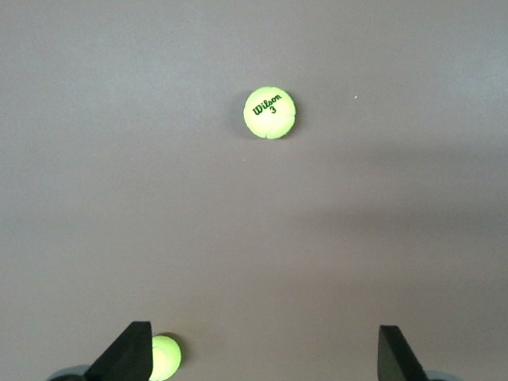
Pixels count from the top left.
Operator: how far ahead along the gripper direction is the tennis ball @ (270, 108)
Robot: 33.9 cm
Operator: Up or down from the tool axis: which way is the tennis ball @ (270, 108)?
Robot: up
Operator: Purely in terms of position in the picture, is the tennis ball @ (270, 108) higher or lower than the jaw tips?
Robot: higher
